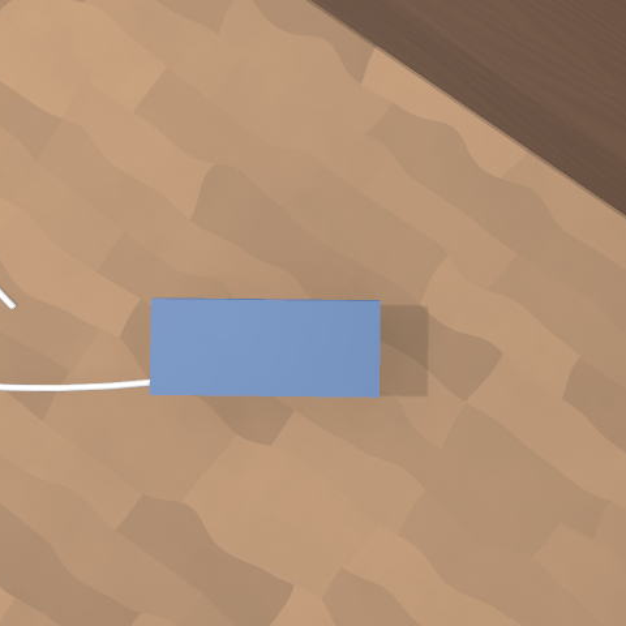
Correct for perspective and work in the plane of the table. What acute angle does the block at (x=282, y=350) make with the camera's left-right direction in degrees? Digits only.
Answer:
1
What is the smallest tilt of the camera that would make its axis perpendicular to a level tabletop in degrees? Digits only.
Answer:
4
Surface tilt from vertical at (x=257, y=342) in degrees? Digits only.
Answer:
90
